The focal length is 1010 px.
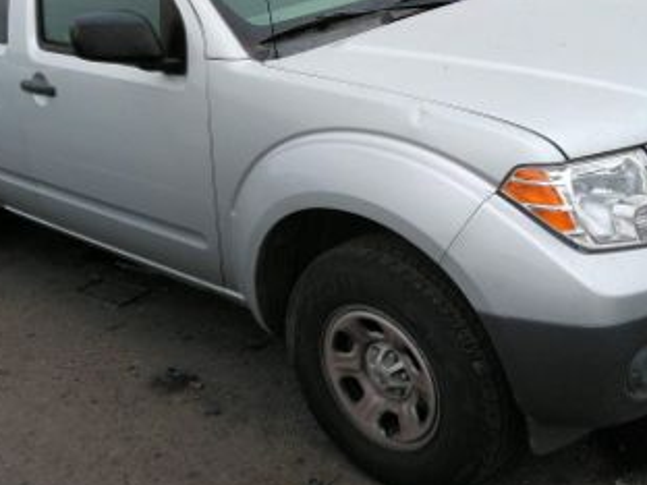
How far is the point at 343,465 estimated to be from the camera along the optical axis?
318 centimetres

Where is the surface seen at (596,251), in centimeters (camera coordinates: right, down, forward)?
(64, 2, 240)

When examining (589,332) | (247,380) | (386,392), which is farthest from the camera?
(247,380)

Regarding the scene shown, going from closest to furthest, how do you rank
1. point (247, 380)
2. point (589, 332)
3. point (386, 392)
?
point (589, 332) < point (386, 392) < point (247, 380)

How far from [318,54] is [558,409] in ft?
4.07

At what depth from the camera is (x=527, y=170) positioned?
2421 mm

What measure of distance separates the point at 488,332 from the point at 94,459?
1.51 meters

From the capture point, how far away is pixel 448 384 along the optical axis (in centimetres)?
264

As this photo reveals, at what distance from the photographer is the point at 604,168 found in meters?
2.44

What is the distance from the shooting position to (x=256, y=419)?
137 inches

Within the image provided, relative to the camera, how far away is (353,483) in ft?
10.1

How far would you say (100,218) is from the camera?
3.80 metres

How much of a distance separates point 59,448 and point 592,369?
187 centimetres

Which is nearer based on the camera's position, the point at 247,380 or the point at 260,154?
the point at 260,154

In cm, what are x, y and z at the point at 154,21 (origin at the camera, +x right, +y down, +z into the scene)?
(-57, -75, 335)

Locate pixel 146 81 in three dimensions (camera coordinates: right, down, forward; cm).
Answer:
(-59, -54, 332)

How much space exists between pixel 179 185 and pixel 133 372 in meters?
0.91

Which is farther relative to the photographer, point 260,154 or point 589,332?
point 260,154

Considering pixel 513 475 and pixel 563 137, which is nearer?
pixel 563 137

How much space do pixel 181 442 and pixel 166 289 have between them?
4.20 ft

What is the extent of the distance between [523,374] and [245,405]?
1.34 meters

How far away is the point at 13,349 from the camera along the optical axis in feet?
13.7

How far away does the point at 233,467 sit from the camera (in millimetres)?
3223
